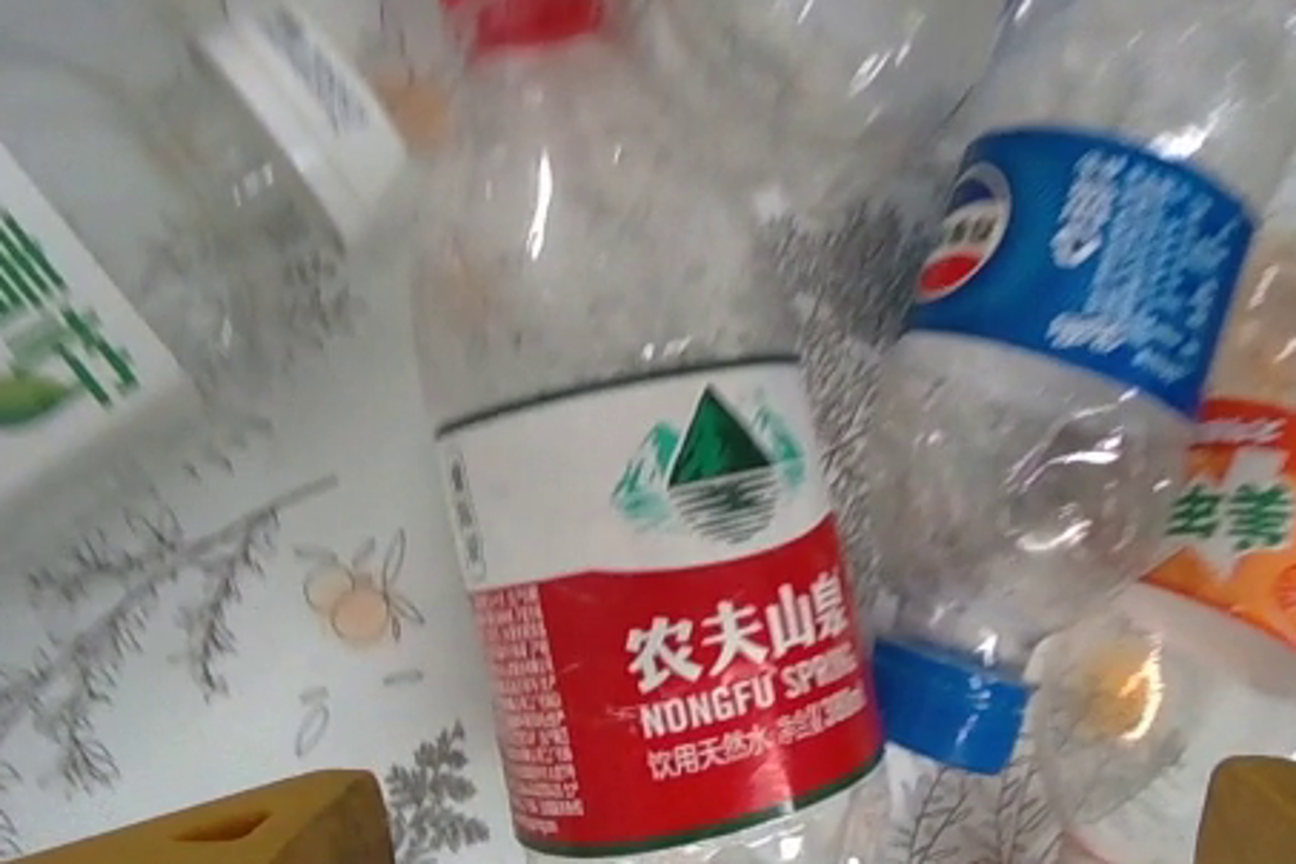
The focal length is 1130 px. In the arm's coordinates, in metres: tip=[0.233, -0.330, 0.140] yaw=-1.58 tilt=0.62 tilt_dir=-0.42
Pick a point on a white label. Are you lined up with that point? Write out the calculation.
White label: at (12, 356)
Spot straight below the gripper: (663, 707)
Error right in the picture ~ -0.090 m
Error up in the picture ~ 0.050 m
Picture right, in the arm's axes = (cos(yaw), sin(yaw)) = (cos(-1.58), sin(-1.58)) = (-0.009, -1.000)
Picture up, in the arm's axes = (-sin(yaw), cos(yaw)) = (1.000, -0.009)
Move = error right * picture right + error up * picture up = -0.090 * (-0.009, -1.000) + 0.050 * (1.000, -0.009) = (0.051, 0.090) m
Goal = tip + move = (0.233, -0.330) + (0.051, 0.090) = (0.284, -0.240) m
Length of the move = sqrt(0.051**2 + 0.090**2) = 0.103 m
Lined up (within 0.02 m)? 0.103 >= 0.02, so no
